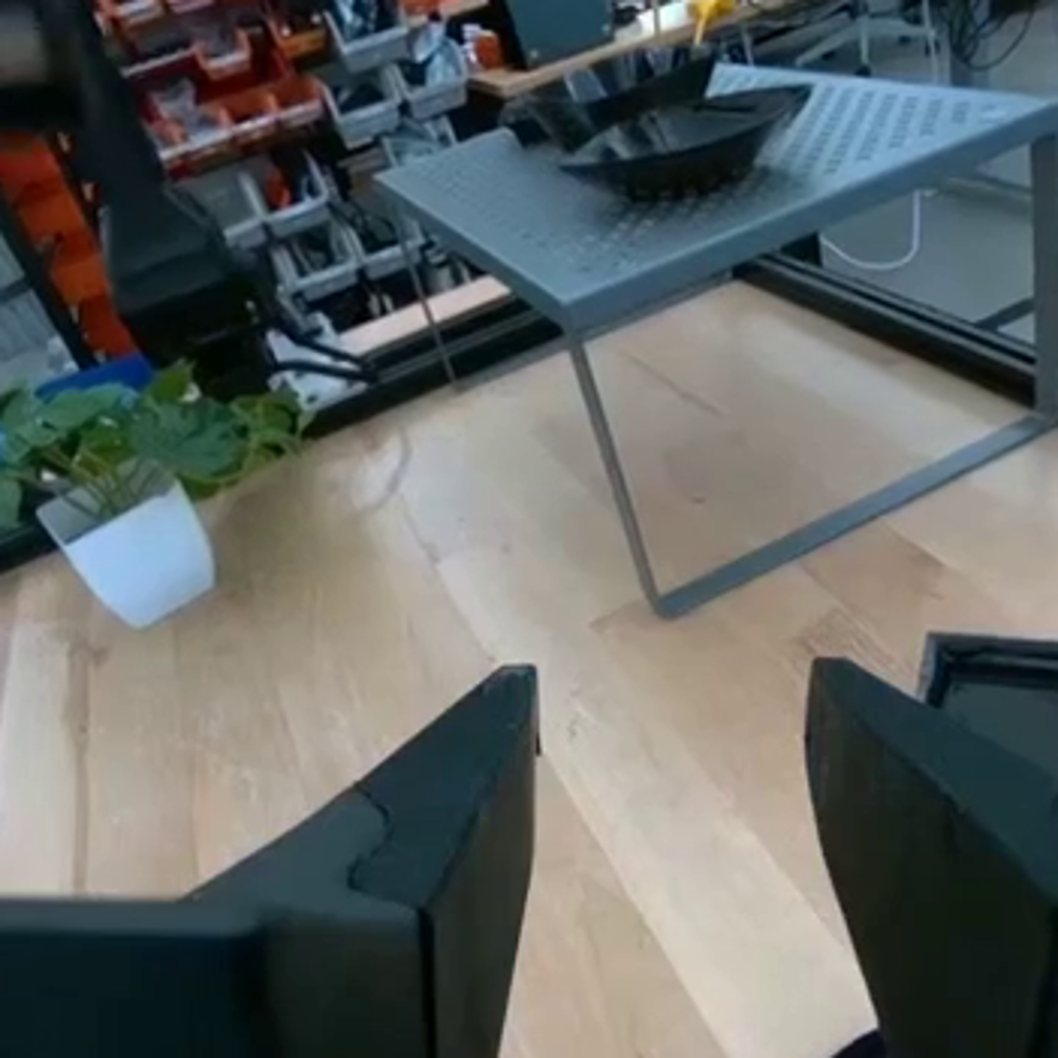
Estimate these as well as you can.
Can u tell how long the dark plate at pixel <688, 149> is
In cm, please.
Roughly 9.0 centimetres

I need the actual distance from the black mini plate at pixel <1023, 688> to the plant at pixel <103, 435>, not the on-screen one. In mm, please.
Roughly 434 millimetres

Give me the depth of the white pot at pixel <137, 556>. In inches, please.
Roughly 20.2 inches

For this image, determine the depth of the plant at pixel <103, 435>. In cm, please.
Roughly 49.0 centimetres

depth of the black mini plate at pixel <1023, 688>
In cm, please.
Roughly 34.4 centimetres

